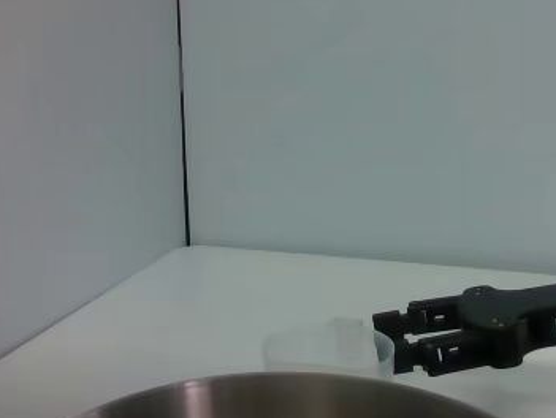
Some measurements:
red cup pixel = Red cup not visible
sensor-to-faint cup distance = 56.8 cm
